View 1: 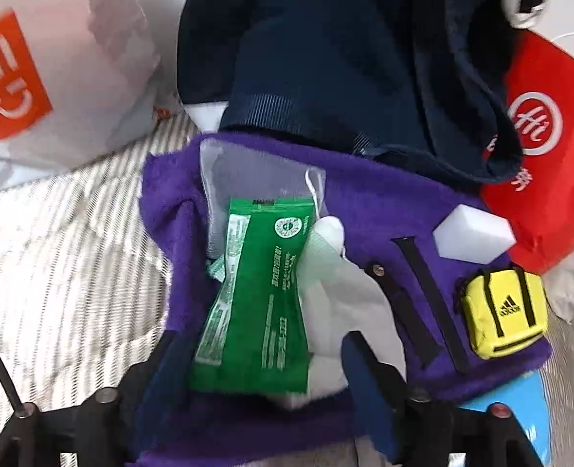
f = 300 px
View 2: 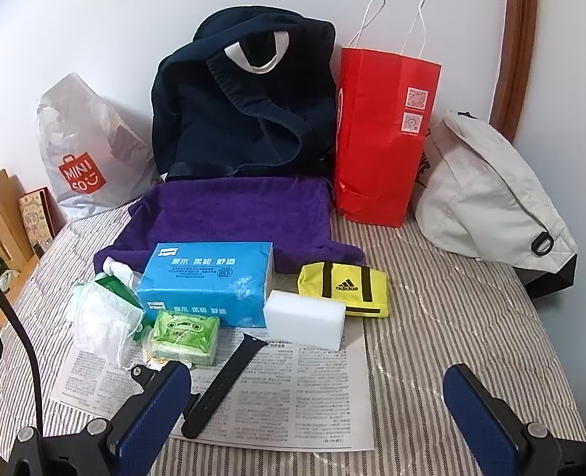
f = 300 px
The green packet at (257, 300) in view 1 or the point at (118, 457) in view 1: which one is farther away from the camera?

green packet at (257, 300) in view 1

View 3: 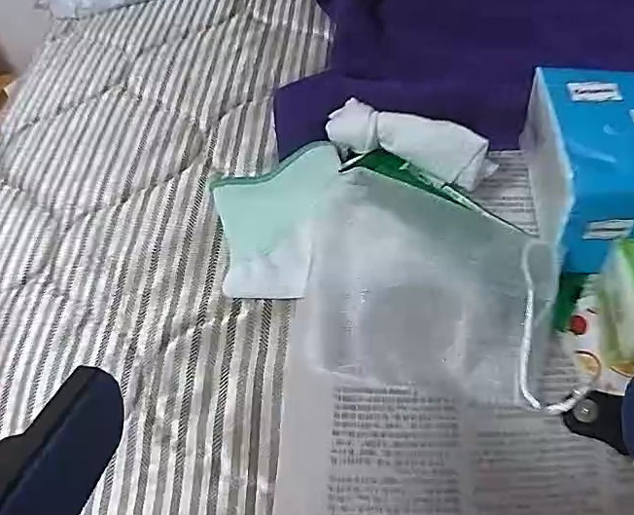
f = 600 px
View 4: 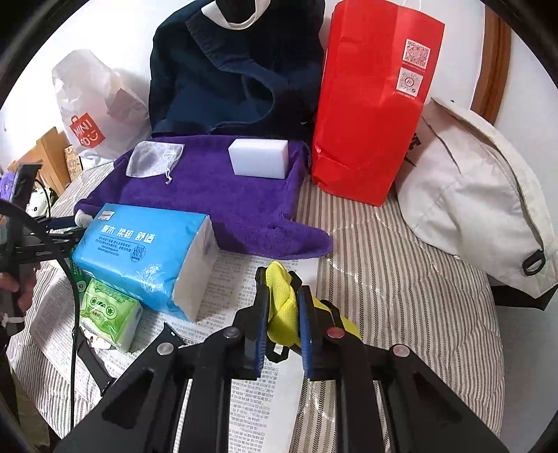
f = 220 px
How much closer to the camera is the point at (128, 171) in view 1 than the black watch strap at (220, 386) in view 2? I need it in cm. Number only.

4.5

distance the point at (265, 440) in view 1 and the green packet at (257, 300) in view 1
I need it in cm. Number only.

7.6

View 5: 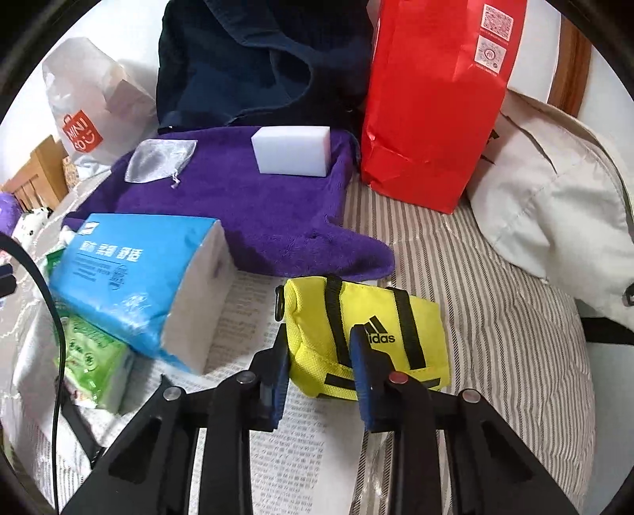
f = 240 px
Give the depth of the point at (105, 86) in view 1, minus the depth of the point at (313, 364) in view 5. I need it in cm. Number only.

6.8

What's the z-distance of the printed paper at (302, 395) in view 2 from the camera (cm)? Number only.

26.1

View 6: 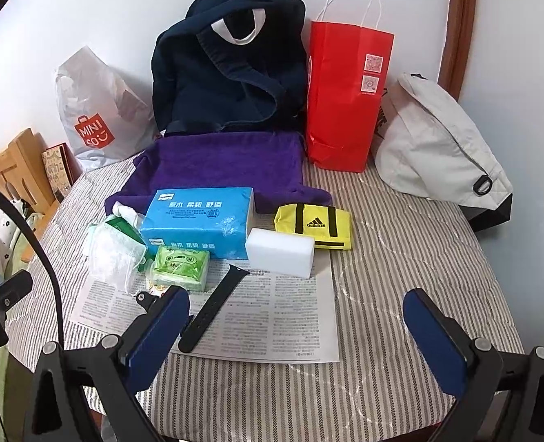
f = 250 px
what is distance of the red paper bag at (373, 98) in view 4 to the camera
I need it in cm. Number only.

18.2

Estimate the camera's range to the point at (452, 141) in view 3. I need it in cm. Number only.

27.4

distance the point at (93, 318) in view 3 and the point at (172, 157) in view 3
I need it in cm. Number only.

11.3

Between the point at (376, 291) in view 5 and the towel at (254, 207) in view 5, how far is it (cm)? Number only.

15.1

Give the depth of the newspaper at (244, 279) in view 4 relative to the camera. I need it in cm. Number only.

21.3

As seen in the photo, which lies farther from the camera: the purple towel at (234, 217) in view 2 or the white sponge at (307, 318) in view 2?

purple towel

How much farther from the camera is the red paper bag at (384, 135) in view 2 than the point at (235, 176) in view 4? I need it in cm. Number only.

7.3

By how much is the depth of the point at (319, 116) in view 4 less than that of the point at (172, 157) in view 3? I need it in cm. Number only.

11.5

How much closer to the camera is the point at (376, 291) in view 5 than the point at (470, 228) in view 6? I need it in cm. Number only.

22.0

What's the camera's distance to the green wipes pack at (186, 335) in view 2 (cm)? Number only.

28.7

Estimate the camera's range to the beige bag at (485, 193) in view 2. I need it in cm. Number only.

33.3

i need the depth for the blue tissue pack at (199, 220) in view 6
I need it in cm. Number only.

32.0

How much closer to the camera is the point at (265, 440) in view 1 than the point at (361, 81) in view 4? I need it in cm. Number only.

4.4

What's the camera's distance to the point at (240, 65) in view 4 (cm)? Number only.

26.2

